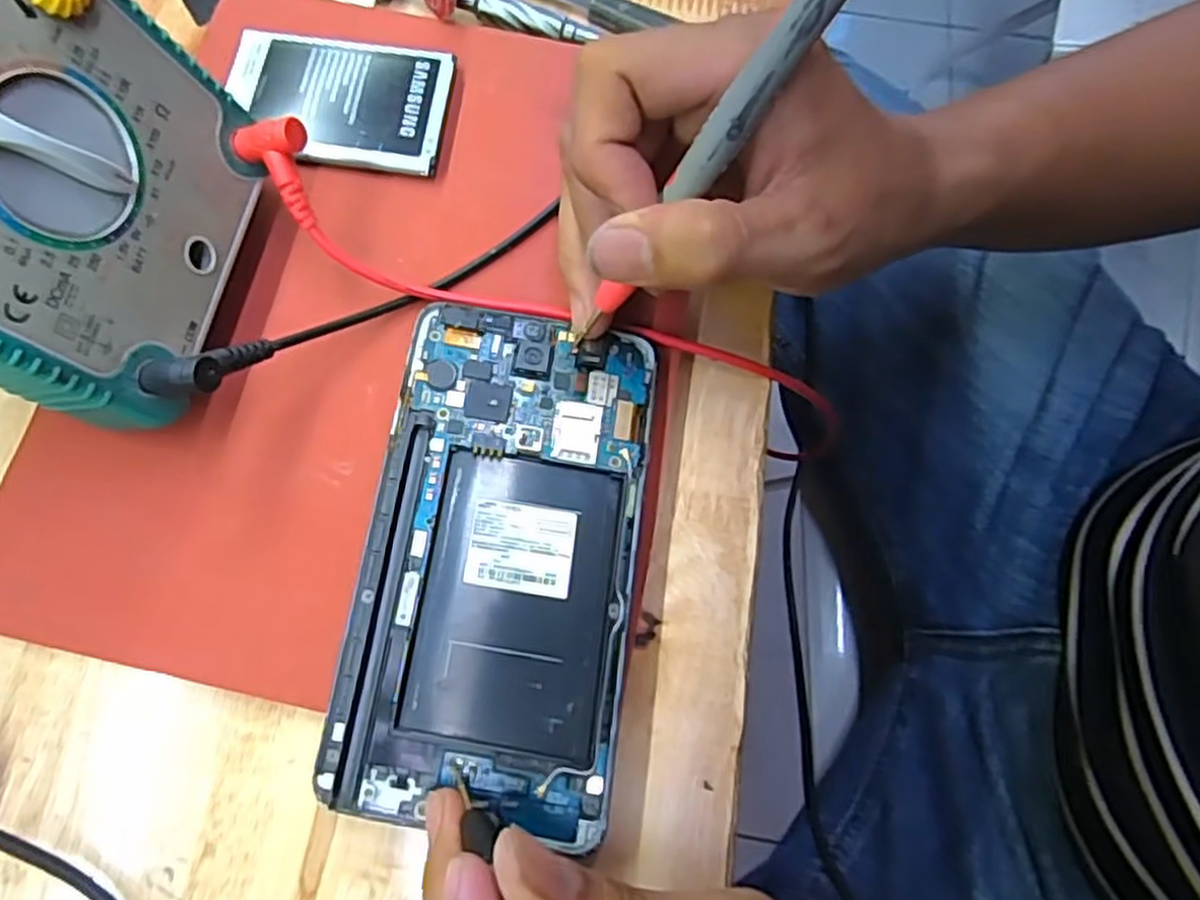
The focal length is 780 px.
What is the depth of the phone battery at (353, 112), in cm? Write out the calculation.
Edge pixels: (224, 85), (446, 114)
Physical size parallel to the image plane ≈ 8.0 cm
Size in the image = √((446 - 224)² + (114 - 85)²) = 224 px
Depth = focal length · physical size / size in the image = 780 · 8.0 / 224 = 27.9 cm
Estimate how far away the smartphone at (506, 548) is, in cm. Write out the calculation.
Edge pixels: (502, 314), (414, 825)
Physical size parallel to the image plane ≈ 15.1 cm
Size in the image = √((502 - 414)² + (825 - 314)²) = 519 px
Depth = focal length · physical size / size in the image = 780 · 15.1 / 519 = 22.7 cm
